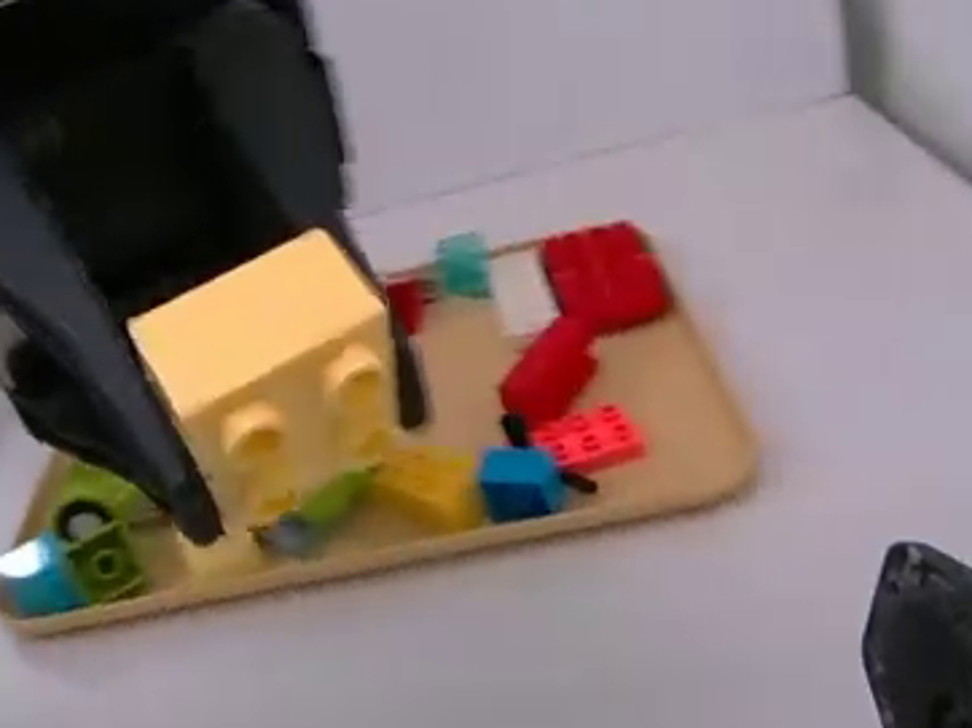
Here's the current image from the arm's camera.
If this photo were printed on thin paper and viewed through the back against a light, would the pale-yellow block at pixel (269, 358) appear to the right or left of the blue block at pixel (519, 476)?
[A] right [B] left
A

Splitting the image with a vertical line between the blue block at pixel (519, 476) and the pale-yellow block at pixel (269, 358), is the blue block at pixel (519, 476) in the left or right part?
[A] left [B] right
B

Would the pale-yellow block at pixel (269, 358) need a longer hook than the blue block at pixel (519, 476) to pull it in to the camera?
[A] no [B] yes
A

